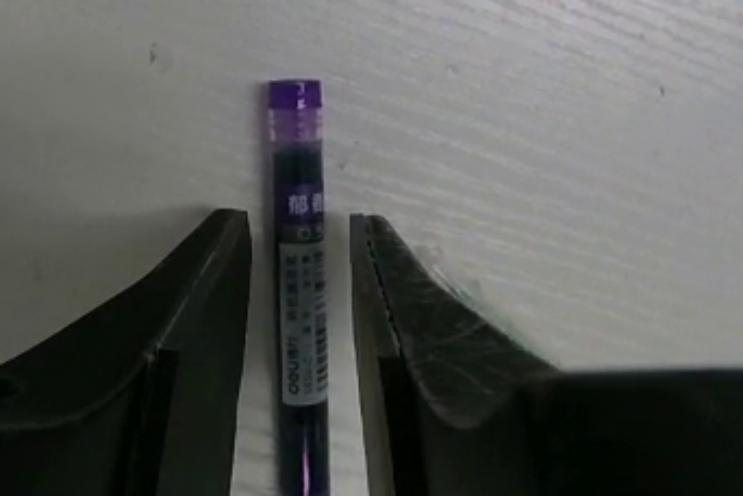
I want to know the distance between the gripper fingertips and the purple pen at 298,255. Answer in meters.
0.005

